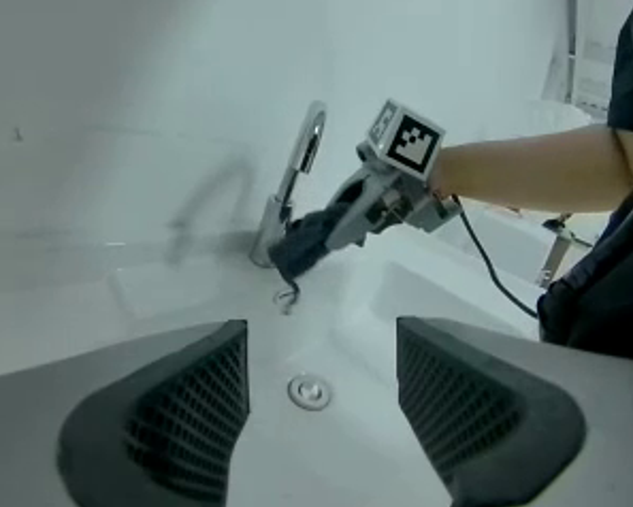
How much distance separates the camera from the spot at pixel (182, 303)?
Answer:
39.1 centimeters
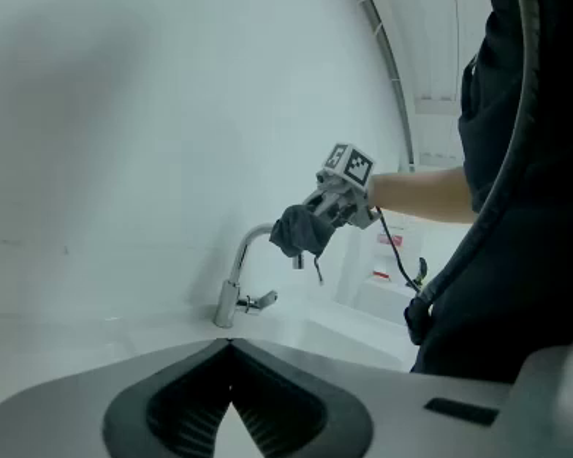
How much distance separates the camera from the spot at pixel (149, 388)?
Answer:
5.4 centimeters
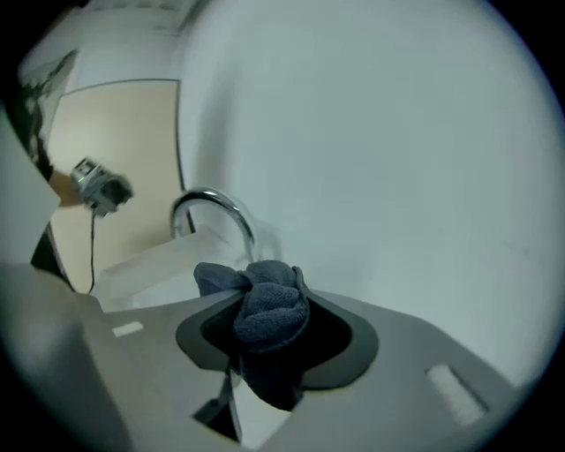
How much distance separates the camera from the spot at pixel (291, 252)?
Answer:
24.3 centimeters
